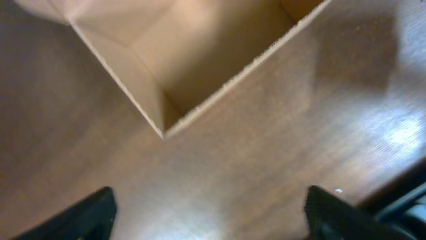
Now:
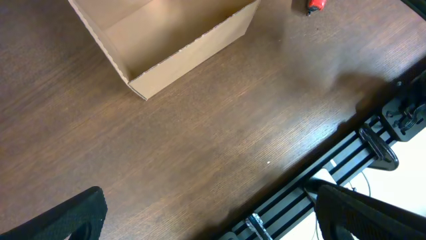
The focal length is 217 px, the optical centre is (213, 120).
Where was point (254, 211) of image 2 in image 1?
out of view
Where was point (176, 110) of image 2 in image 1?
[222, 134]
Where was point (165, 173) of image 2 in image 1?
[215, 203]
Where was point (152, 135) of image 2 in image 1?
[197, 164]
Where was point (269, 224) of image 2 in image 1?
out of view
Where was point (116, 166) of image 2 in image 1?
[163, 197]
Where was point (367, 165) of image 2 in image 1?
out of view
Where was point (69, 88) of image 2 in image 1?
[104, 117]
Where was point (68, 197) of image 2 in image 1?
[121, 227]
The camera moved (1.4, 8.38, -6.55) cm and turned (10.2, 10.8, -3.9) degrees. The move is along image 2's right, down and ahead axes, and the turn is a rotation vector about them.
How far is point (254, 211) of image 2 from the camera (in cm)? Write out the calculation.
Match in image 1: out of view, so can't triangulate
Estimated depth ≈ 32.9 cm
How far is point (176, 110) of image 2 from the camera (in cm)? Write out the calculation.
Match in image 1: (222, 134)
Lens distortion: small
With the camera's turn undone = (222, 134) rotated by (-10.2, -10.8, 3.9) degrees = (178, 173)
Shift in y = 173 - 110 = 63 px
Pixels from centre = 173 - 120 = 53 px
Depth = (focal length · move down - pixels from centre · move ahead) / shift = (217 · 8.38 - 53 · (-6.55)) / 63 = (1818.46 - (-347.15)) / 63 = 2165.61 / 63 = 34.4 cm
